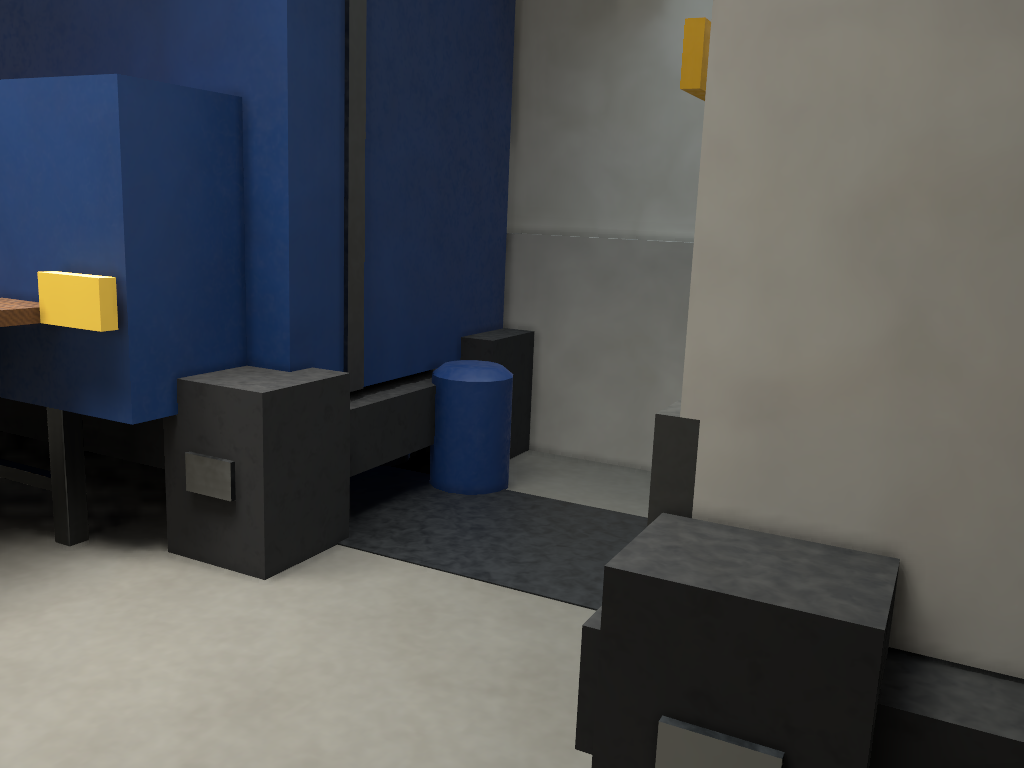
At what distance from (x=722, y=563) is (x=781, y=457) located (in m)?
0.25

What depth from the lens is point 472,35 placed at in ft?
12.69

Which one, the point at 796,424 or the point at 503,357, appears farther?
the point at 503,357

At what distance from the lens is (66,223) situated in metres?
2.75

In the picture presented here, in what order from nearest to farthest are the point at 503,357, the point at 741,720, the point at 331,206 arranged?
the point at 741,720
the point at 331,206
the point at 503,357

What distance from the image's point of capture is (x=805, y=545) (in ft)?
5.29

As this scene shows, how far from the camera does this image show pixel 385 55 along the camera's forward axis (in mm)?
3334

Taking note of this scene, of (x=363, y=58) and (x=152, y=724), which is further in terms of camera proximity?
(x=363, y=58)

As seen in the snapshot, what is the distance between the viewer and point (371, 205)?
3.37 meters

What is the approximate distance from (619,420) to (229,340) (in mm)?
1966

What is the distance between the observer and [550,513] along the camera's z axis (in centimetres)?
356.4

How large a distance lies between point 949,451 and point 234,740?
1.62 meters

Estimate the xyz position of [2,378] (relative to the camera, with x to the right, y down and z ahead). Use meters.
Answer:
(-1.756, -0.019, 3.016)

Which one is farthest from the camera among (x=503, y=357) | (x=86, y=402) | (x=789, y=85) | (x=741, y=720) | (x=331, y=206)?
(x=503, y=357)

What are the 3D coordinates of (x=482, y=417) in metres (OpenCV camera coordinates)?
(-0.125, 0.142, 3.703)

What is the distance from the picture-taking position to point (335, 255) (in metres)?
3.22

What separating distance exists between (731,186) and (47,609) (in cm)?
226.4

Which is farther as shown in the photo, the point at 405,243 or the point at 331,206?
the point at 405,243

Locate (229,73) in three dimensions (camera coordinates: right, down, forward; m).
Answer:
(-0.966, -1.062, 2.994)

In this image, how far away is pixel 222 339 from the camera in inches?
119.68

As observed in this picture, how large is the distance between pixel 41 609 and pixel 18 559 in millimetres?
440

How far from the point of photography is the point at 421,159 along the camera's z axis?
3634mm

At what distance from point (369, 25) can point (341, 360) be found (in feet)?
4.08
